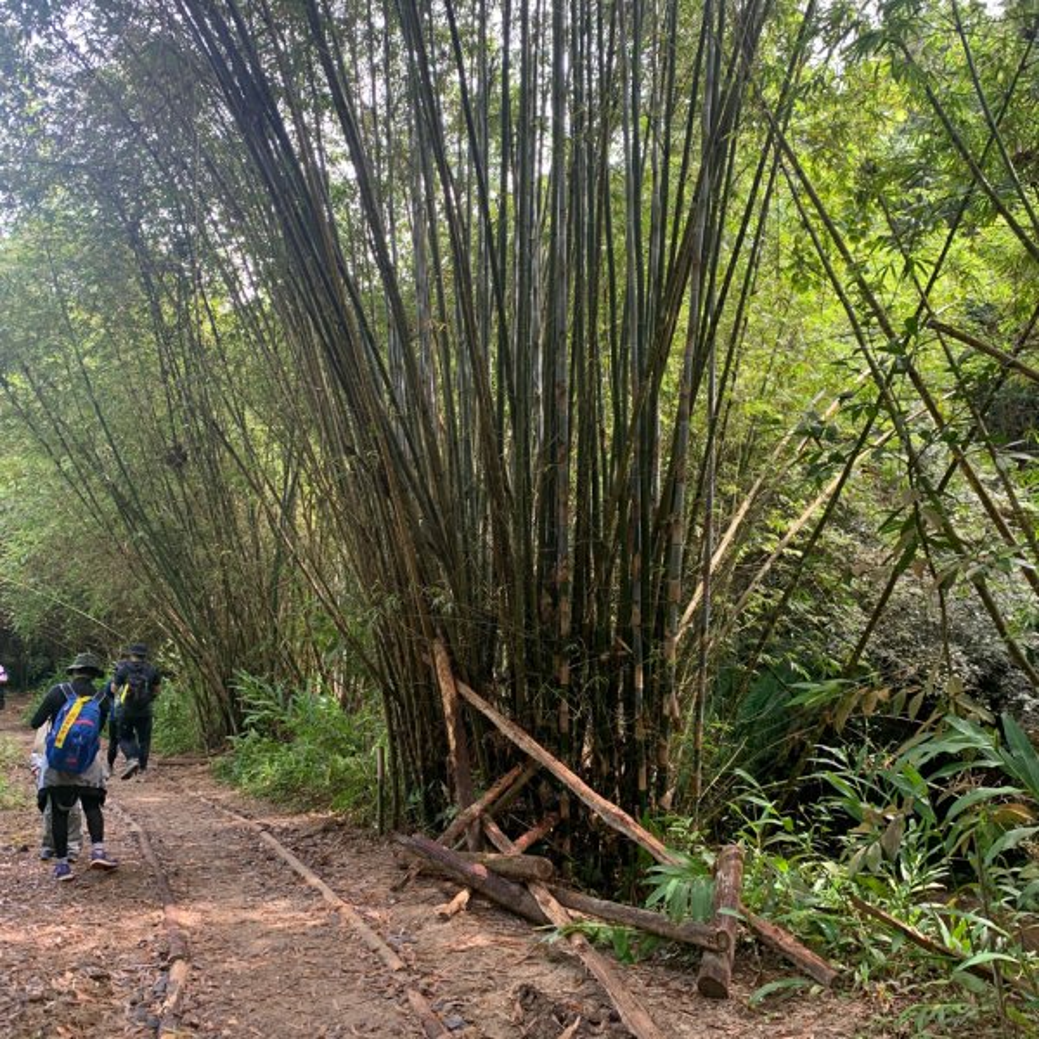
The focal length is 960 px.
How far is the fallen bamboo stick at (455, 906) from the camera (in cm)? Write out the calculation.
Edges: (437, 918), (470, 891)
True size ~ 15.6 cm
Apparent size = sqrt((470 - 437)**2 + (918 - 891)**2) = 43 px
Distance from the camera = focal length * true size / apparent size = 960 * 15.6 / 43 = 348.3 cm
